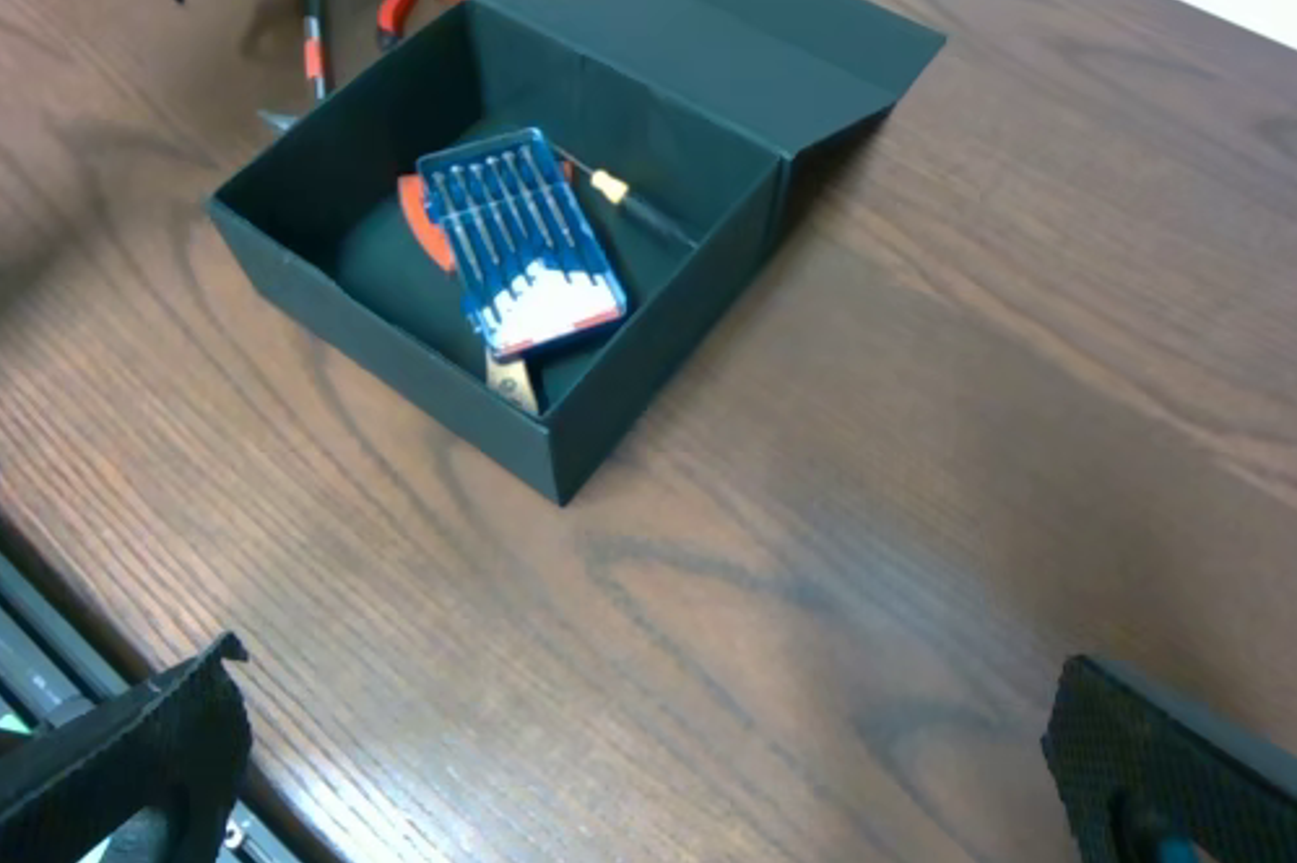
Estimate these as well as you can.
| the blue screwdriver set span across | 7 cm |
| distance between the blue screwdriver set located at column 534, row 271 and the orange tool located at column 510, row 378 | 6 cm |
